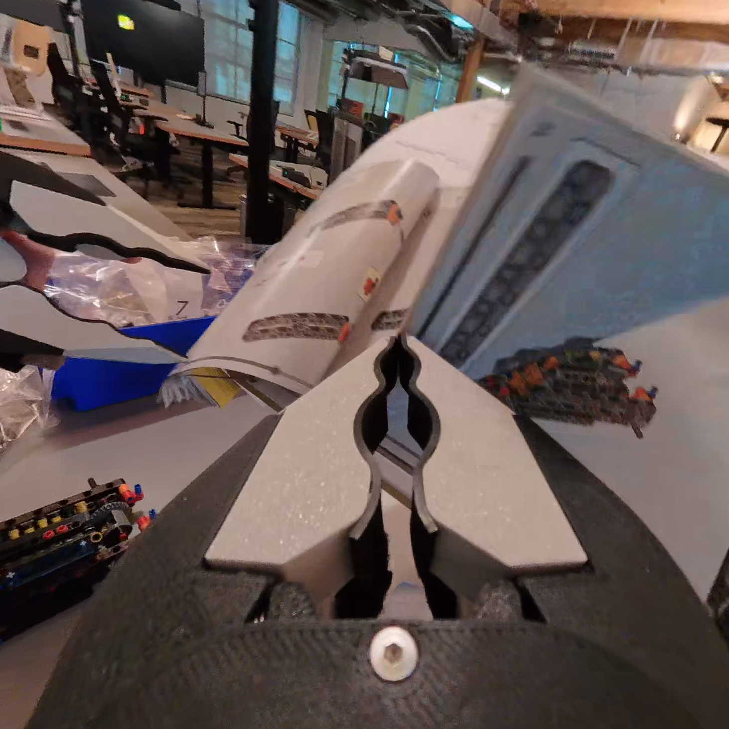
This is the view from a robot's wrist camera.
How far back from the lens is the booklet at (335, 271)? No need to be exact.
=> 11 inches
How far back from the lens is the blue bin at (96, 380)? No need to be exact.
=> 18 inches
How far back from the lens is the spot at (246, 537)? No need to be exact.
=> 3 inches
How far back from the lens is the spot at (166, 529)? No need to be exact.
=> 3 inches
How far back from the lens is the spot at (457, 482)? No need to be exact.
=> 3 inches
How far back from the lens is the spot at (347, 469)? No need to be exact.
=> 3 inches
